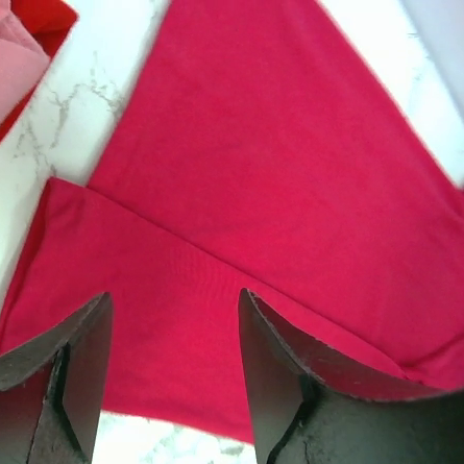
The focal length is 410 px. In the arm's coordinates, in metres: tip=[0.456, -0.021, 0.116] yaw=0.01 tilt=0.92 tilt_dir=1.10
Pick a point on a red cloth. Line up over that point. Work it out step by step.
Red cloth: pixel (48, 20)
Going straight down, the gripper lands at: (83, 269)
Offset right in the image: about -0.037 m
Offset up in the image: about 0.098 m
Image right, in the arm's axes = (cos(yaw), sin(yaw)) = (cos(0.01), sin(0.01)) = (1.000, 0.010)
Image up, in the arm's axes = (-sin(yaw), cos(yaw)) = (-0.010, 1.000)
Move = offset right * image right + offset up * image up = -0.037 * (1.000, 0.010) + 0.098 * (-0.010, 1.000) = (-0.038, 0.098) m
Goal = tip + move = (0.456, -0.021) + (-0.038, 0.098) = (0.418, 0.077) m
Length of the move = sqrt((-0.038)^2 + 0.098^2) = 0.105 m
Lined up before moving (within 0.02 m)? 0.105 >= 0.02, so no
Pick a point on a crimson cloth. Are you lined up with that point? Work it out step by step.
Crimson cloth: pixel (263, 169)
Going straight down, the gripper lands at: (83, 269)
Offset right in the image: about 0.135 m
Offset up in the image: about 0.064 m
Image right, in the arm's axes = (cos(yaw), sin(yaw)) = (cos(0.01), sin(0.01)) = (1.000, 0.010)
Image up, in the arm's axes = (-sin(yaw), cos(yaw)) = (-0.010, 1.000)
Move = offset right * image right + offset up * image up = 0.135 * (1.000, 0.010) + 0.064 * (-0.010, 1.000) = (0.134, 0.065) m
Goal = tip + move = (0.456, -0.021) + (0.134, 0.065) = (0.590, 0.044) m
Length of the move = sqrt(0.134^2 + 0.065^2) = 0.149 m
Lined up (within 0.02 m)? 0.149 >= 0.02, so no
